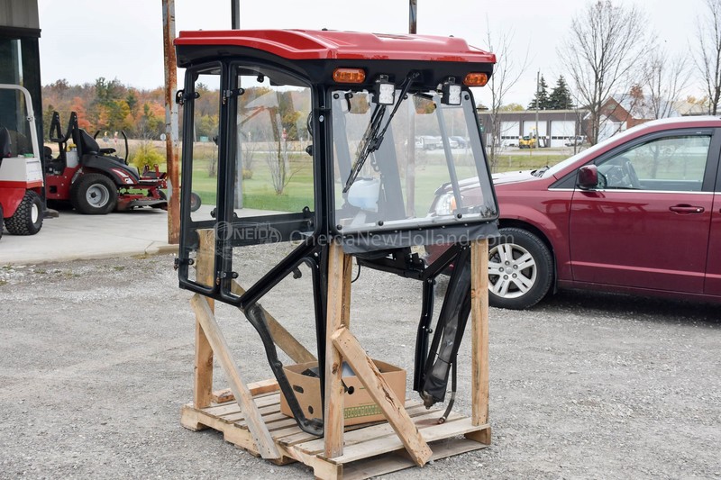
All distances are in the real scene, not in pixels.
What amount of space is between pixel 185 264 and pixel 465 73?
187cm

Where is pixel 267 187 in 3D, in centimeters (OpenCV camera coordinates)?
(-54, -30, 507)

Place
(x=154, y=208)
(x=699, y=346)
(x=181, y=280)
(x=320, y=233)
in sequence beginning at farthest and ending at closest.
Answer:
(x=154, y=208) > (x=699, y=346) > (x=181, y=280) > (x=320, y=233)

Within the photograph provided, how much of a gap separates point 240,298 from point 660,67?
69.3 feet

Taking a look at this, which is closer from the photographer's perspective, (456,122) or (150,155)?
(456,122)

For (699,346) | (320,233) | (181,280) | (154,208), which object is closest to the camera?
(320,233)

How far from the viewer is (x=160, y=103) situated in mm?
41875

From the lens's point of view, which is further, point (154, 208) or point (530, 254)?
point (154, 208)

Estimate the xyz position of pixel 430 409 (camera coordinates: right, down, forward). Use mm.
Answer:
(410, 995, 5148)

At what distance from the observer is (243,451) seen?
4.73 metres

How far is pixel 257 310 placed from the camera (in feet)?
15.1

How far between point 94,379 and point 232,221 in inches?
80.9

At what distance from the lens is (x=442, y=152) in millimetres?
4816

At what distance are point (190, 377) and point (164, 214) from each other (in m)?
10.4

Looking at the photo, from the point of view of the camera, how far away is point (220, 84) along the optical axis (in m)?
4.57

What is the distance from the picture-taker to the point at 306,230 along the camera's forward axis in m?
5.32

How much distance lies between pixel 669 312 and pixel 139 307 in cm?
517

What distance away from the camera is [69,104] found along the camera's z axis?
130 feet

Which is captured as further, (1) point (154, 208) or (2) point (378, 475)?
(1) point (154, 208)

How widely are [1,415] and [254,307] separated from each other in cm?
188

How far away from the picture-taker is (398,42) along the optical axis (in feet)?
14.1

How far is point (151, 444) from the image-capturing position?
4.82 m

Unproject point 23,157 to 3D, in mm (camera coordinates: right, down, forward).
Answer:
(-5163, -1272, 13453)
